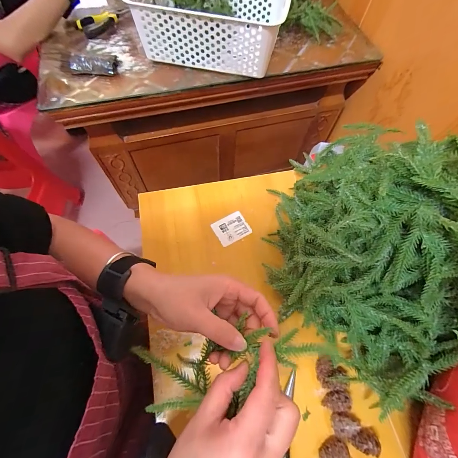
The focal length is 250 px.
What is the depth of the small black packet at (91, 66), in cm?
54.4
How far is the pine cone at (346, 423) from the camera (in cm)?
31.3
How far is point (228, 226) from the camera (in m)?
0.437
